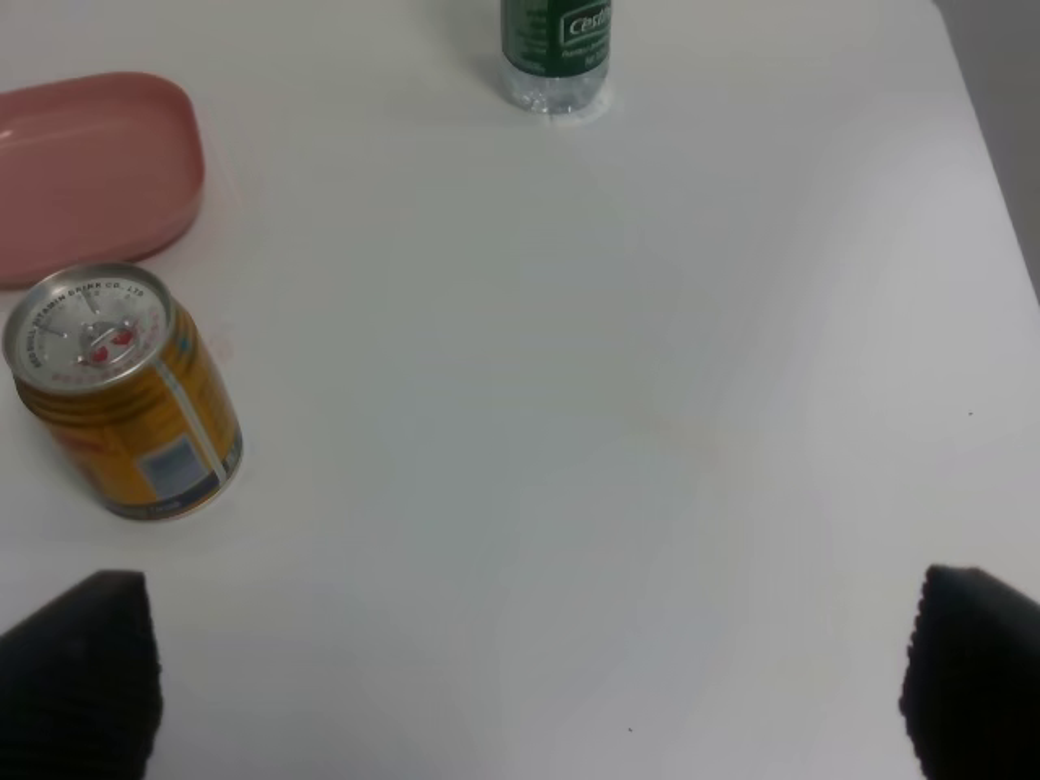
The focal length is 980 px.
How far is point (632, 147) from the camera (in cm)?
53.3
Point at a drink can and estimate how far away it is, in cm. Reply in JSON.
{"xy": [121, 398], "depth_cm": 33.6}
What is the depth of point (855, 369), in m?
0.439
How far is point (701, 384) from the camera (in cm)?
43.6
